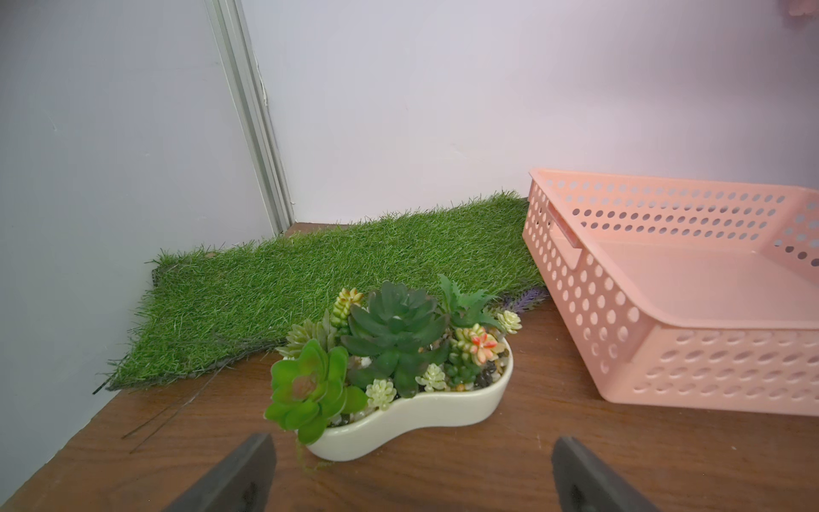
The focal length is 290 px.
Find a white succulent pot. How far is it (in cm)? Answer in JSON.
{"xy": [439, 408], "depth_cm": 19.9}
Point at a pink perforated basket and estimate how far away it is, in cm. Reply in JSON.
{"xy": [678, 267], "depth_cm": 35.2}
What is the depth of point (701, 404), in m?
0.202
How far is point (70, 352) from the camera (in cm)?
22.5
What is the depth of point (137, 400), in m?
0.240
